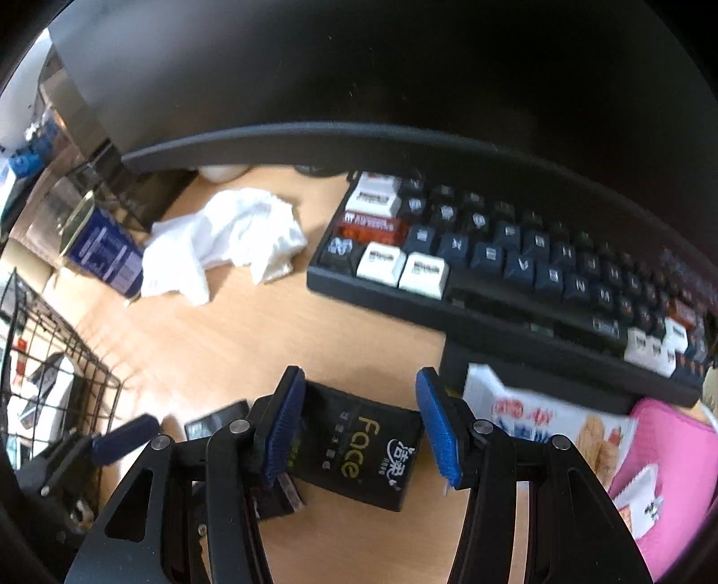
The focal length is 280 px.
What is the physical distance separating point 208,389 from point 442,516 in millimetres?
150

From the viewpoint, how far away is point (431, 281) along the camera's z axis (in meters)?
0.131

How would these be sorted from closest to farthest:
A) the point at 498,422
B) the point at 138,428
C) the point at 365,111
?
the point at 365,111
the point at 498,422
the point at 138,428

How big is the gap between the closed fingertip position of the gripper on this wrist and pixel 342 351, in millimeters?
23

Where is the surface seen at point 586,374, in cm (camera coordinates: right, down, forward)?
(12.6, 4.0, 11.0)

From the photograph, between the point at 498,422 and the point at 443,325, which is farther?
the point at 443,325

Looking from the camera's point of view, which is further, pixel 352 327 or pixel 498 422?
pixel 352 327

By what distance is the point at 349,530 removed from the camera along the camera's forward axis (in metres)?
0.104

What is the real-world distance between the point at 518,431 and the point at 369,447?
63 millimetres

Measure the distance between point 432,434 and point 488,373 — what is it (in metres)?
0.042

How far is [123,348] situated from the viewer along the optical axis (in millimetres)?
173

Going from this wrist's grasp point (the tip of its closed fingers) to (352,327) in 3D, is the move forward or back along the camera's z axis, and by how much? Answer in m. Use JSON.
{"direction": "forward", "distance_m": 0.024}

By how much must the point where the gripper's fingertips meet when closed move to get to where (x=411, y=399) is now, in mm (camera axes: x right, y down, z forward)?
(26, 12, 2)

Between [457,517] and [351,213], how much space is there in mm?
174

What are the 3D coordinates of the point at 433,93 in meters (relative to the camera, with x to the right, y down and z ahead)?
(0.015, -0.040, 0.040)

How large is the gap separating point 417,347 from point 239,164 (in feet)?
0.388

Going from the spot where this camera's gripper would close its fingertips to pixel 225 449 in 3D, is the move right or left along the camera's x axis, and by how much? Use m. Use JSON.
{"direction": "left", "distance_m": 0.038}

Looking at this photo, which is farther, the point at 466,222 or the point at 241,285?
the point at 241,285

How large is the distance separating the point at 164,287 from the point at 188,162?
0.128 metres

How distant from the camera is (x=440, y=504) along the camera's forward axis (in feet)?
0.342

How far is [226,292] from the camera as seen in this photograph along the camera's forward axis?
0.178 meters

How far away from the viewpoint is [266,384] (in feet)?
0.476

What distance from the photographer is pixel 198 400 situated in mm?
146

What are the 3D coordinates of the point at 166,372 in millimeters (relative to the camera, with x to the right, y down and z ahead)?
(-135, 49, 157)

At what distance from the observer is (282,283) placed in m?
0.173

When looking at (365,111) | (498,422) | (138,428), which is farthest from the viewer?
(138,428)

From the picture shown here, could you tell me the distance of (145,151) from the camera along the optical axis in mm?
88
